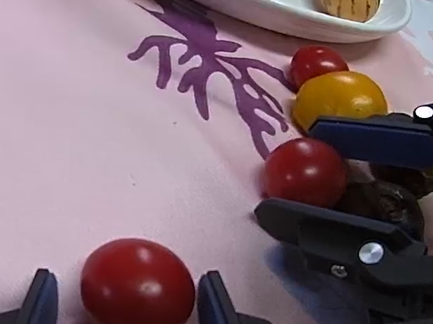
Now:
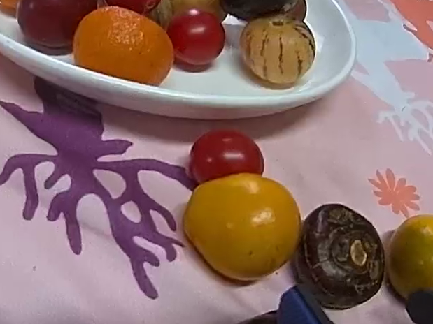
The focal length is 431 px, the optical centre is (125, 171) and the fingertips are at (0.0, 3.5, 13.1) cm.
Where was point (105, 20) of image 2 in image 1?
out of view
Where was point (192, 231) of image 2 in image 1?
[299, 114]
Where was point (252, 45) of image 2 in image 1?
out of view
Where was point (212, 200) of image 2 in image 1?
[317, 87]
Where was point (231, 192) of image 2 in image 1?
[333, 82]
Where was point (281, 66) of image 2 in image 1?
[353, 8]
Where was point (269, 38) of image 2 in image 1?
out of view
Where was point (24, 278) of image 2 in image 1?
[166, 130]
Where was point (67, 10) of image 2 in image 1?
out of view
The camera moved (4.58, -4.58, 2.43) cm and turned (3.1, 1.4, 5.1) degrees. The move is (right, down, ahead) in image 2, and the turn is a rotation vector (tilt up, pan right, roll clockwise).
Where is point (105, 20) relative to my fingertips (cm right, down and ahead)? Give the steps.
In image 1: out of view, so can't triangulate
Estimated depth ~ 17.5 cm
Right of the camera ~ -0.9 cm
Down from the camera ~ -6.4 cm
Offset = (right, down, depth) - fingertips = (-0.9, -6.4, 17.5) - (0.0, 3.5, 13.1) = (-0.9, -9.9, 4.4) cm
Between the fingers? no
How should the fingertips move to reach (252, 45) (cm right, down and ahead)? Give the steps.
In image 1: out of view, so can't triangulate
Estimated depth ~ 21.2 cm
Right of the camera ~ 6.7 cm
Down from the camera ~ -6.6 cm
Offset = (right, down, depth) - fingertips = (6.7, -6.6, 21.2) - (0.0, 3.5, 13.1) = (6.7, -10.1, 8.1) cm
Between the fingers? no
